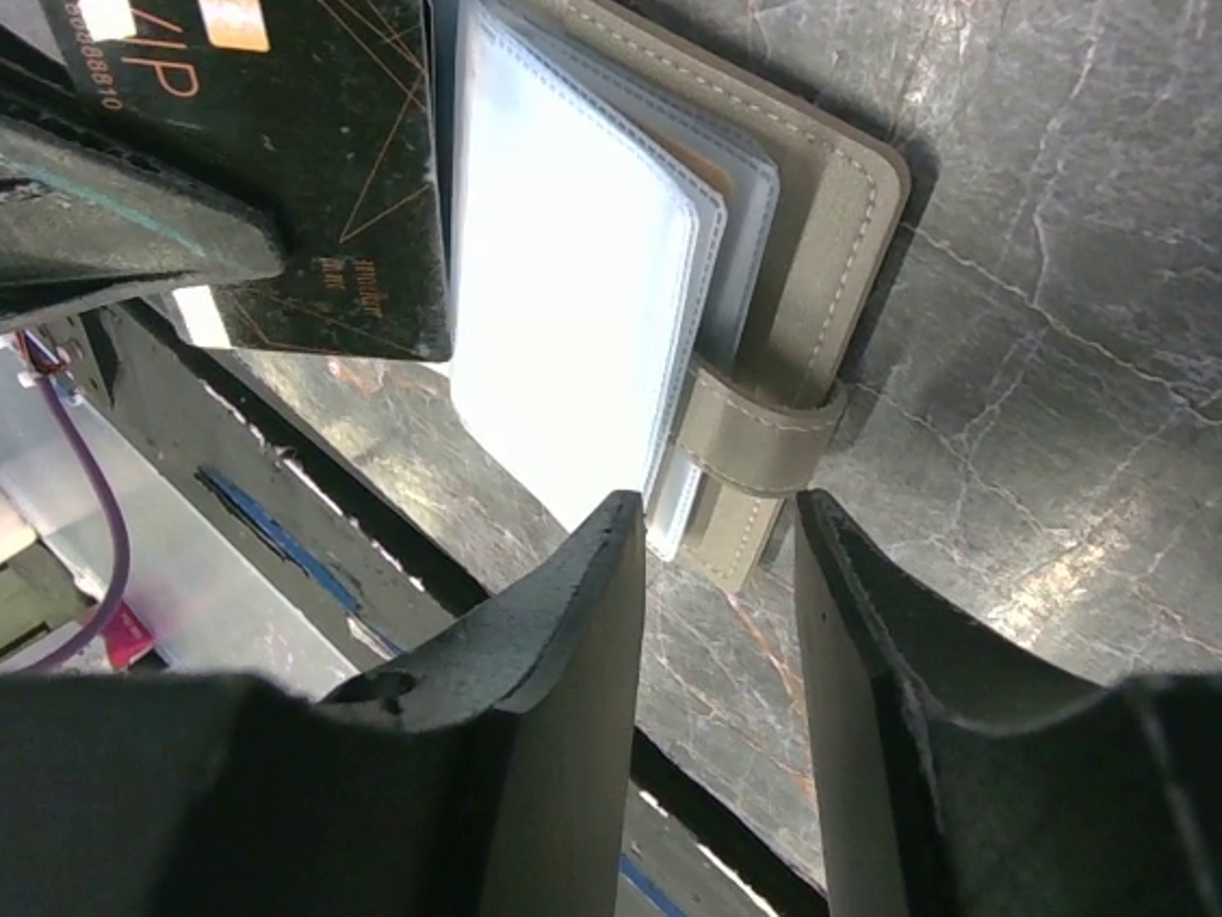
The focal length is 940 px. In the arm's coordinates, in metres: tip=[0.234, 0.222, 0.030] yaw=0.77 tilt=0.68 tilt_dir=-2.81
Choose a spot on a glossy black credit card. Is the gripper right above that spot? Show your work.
Glossy black credit card: pixel (302, 137)
Spot straight below the gripper: (747, 483)
Gap right in the picture ≈ -0.083 m
Gap up in the picture ≈ 0.045 m
Picture right, in the arm's axes = (cos(yaw), sin(yaw)) = (cos(0.77), sin(0.77)) = (0.718, 0.696)
Picture up, in the arm's axes = (-sin(yaw), cos(yaw)) = (-0.696, 0.718)
Move = gap right × picture right + gap up × picture up = -0.083 × (0.718, 0.696) + 0.045 × (-0.696, 0.718) = (-0.091, -0.025) m
Goal = tip + move = (0.234, 0.222) + (-0.091, -0.025) = (0.143, 0.197) m
Length of the move = √((-0.091)² + (-0.025)²) = 0.094 m
Lined up (within 0.02 m)? 0.094 ≥ 0.02, so no
